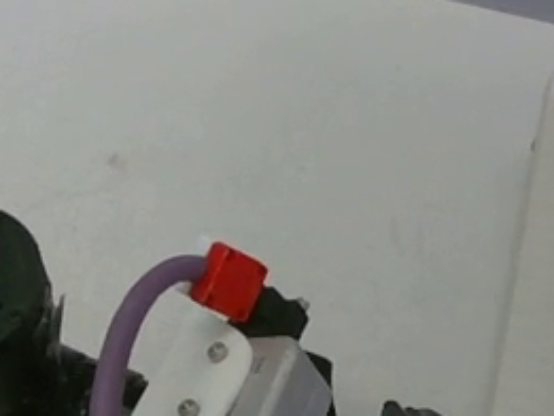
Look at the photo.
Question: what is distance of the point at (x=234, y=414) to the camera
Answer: ~21.9 centimeters

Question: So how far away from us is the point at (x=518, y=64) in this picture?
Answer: ~70.7 centimeters

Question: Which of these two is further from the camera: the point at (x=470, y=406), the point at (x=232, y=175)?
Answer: the point at (x=232, y=175)

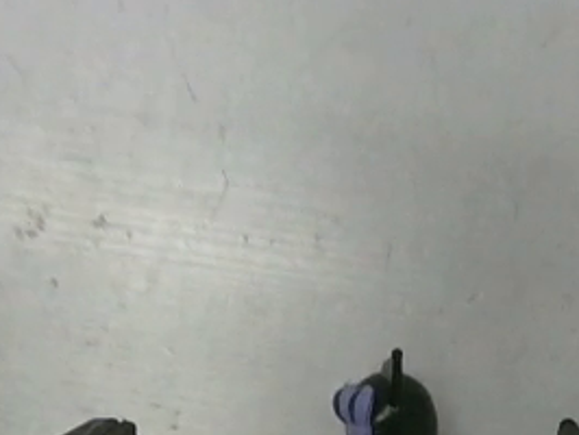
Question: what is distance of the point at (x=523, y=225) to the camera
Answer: ~33.0 centimeters

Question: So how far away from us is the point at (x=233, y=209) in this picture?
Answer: ~33.2 centimeters

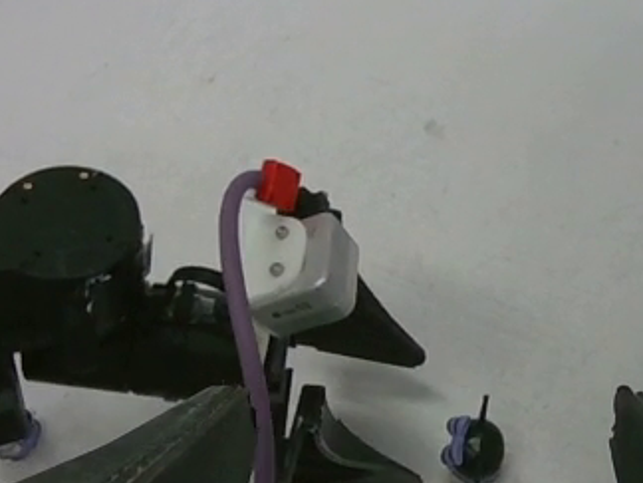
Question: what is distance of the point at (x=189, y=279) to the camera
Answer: ~39.5 centimeters

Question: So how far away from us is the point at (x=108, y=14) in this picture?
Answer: ~72.6 centimeters

